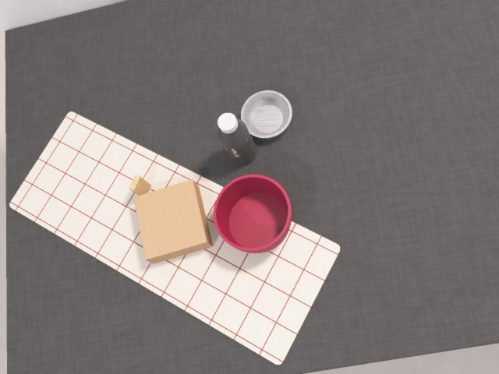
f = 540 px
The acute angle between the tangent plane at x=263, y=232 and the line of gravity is 90 deg.
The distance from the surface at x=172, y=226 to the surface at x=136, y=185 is 10 cm.
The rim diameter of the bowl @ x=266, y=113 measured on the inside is 9 cm.
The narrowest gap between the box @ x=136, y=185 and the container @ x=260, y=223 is 15 cm.
